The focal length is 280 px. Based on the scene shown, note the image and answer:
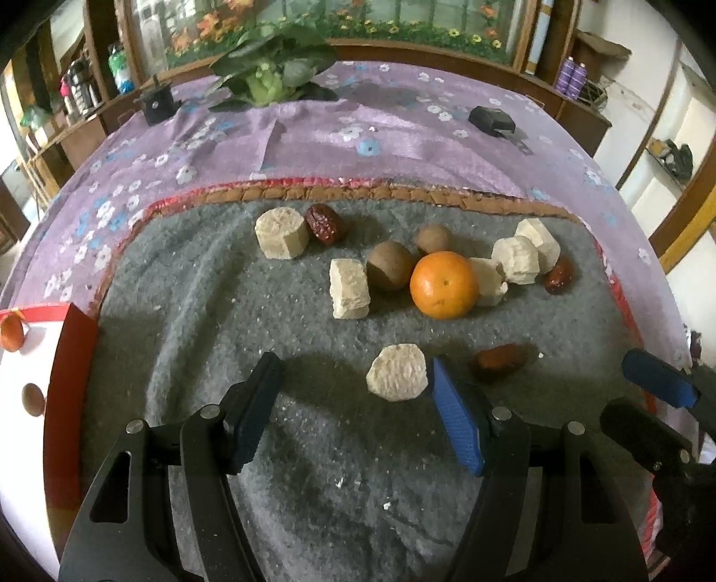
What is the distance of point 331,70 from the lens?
0.391 m

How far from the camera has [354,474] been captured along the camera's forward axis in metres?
0.098

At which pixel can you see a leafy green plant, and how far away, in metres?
(273,74), 0.239 metres

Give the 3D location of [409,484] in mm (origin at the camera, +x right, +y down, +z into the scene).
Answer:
(24, 83, 96)

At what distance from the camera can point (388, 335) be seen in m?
0.133

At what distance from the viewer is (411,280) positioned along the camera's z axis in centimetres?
13.2

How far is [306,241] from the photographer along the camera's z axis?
0.156 meters

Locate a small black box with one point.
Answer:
(156, 104)

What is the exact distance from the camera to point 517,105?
1.178 feet

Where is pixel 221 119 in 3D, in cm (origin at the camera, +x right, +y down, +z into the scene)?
(-17.3, -22.4, 27.6)

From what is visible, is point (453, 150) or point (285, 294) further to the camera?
point (453, 150)

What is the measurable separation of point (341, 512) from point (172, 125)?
47.2cm

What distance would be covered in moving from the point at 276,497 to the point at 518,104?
62.9cm

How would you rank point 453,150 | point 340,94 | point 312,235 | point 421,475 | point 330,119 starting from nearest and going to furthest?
point 421,475 < point 312,235 < point 453,150 < point 330,119 < point 340,94

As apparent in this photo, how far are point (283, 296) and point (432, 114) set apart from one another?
30.2 centimetres

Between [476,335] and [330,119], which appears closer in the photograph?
[476,335]

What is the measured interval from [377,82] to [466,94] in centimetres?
15.7

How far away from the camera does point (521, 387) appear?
0.391ft

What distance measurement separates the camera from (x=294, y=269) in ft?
0.494

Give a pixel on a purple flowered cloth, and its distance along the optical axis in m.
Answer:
[313,134], 0.235 m
